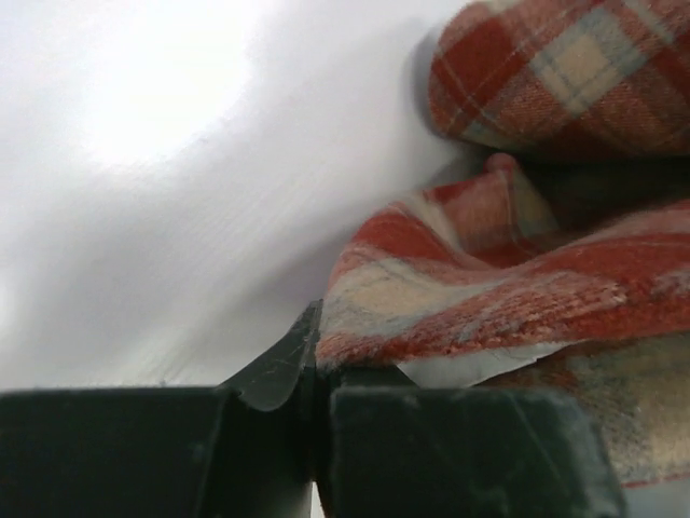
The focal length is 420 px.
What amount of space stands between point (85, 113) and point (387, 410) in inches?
7.94

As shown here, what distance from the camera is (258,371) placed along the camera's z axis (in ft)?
0.283

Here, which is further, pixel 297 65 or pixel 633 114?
pixel 297 65

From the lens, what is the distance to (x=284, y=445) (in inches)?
2.25

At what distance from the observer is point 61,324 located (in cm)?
17.4

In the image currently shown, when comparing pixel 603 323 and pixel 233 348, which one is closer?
pixel 603 323

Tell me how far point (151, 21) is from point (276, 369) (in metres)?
0.191

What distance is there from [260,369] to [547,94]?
0.218m

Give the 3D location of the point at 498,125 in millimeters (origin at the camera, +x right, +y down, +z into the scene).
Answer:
(95, -82, 254)

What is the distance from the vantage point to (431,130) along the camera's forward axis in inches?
12.36

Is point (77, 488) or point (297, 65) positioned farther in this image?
point (297, 65)

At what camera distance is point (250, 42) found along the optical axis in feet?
0.749

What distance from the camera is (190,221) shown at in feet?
0.679

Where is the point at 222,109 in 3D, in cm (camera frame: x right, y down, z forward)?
(-6.2, -7.9, 21.8)

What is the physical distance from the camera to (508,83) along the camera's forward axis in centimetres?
23.4

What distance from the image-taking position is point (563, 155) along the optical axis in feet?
0.823

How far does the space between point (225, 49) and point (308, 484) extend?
212 millimetres
